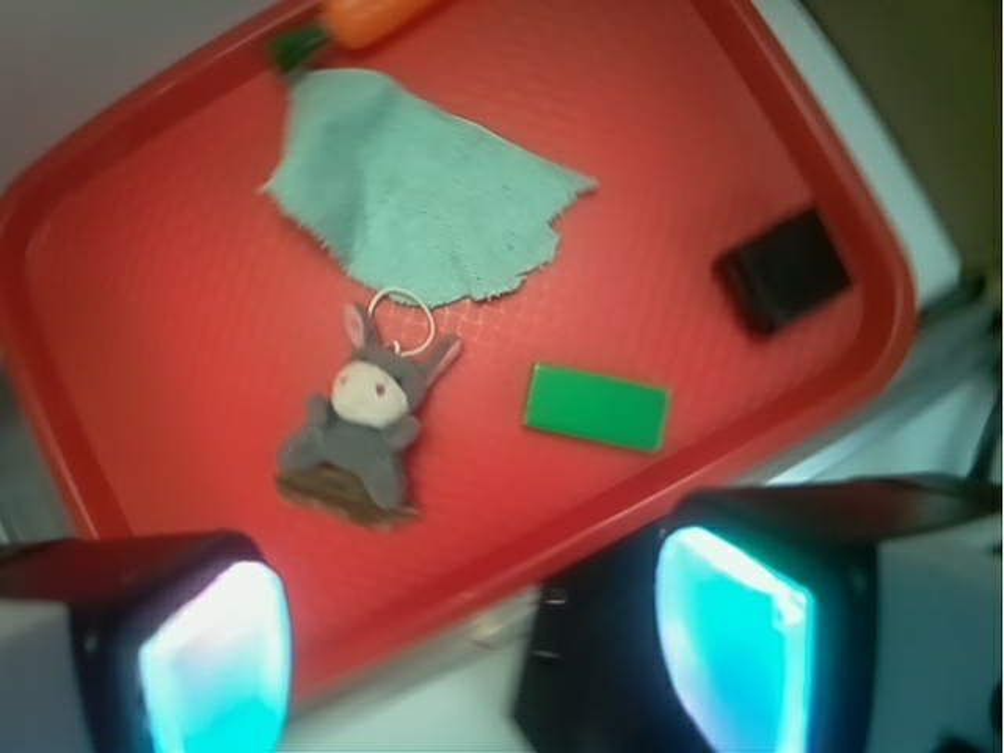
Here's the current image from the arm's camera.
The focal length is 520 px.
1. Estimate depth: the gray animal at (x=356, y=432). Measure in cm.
Its depth is about 21.4 cm.
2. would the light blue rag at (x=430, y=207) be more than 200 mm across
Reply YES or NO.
NO.
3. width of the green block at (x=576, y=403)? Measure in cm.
Around 2.8 cm across.
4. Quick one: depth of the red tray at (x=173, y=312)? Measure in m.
The camera is 0.253 m from the red tray at (x=173, y=312).
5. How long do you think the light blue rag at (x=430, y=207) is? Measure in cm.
My estimate is 13.1 cm.
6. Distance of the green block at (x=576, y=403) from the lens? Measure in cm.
The depth is 22.7 cm.
